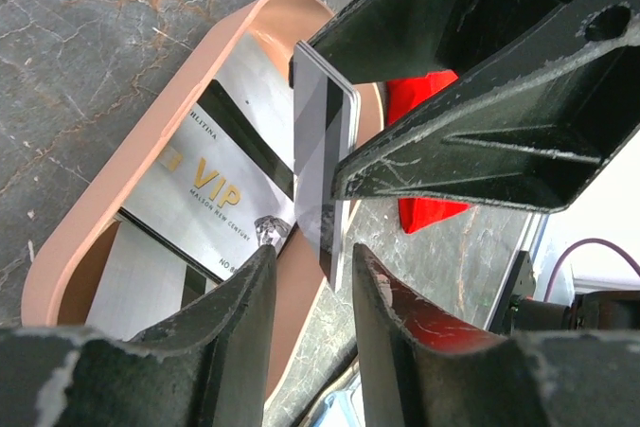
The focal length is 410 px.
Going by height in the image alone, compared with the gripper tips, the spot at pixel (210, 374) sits lower.
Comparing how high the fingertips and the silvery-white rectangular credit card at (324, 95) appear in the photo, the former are lower.
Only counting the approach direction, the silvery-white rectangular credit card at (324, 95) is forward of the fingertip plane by 3 cm.
